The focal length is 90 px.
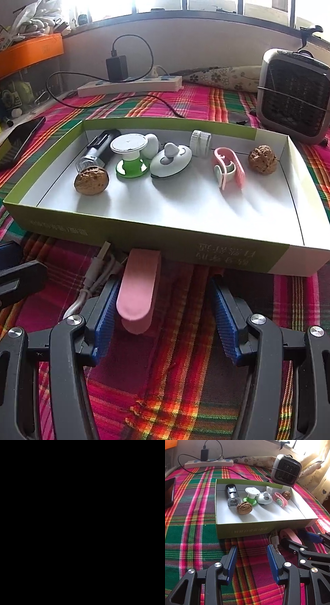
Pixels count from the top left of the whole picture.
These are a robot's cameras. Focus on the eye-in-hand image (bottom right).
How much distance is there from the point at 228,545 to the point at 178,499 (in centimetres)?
17.5

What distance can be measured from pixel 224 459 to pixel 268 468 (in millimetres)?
278

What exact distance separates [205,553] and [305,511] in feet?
0.869

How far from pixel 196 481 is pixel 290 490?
0.312 meters

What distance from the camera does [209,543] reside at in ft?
0.427

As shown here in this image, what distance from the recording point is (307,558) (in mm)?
97

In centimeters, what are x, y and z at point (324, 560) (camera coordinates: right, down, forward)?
(9.9, 4.9, 8.0)

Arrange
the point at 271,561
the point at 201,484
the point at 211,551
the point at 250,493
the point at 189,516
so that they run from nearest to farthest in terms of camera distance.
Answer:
1. the point at 271,561
2. the point at 211,551
3. the point at 189,516
4. the point at 250,493
5. the point at 201,484

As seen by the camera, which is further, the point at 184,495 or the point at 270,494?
the point at 270,494

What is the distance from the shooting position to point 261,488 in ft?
0.812

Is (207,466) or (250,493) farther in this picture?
(207,466)

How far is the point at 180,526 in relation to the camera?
0.135 m

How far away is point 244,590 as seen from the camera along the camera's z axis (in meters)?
0.096

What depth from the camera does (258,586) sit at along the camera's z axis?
0.102m

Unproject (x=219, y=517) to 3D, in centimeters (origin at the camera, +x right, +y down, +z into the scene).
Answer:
(-5.1, -0.9, 16.3)

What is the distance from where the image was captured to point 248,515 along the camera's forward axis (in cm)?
18.3

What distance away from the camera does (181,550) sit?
11.0 centimetres
